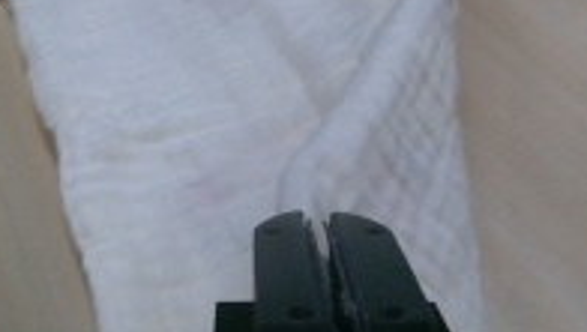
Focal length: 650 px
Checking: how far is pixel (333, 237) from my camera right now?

100 mm

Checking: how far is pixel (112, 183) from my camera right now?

183 mm

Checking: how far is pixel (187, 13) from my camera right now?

234 mm

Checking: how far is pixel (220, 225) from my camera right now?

174 mm

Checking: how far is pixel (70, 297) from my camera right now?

165 mm

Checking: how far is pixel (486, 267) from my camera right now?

161 mm

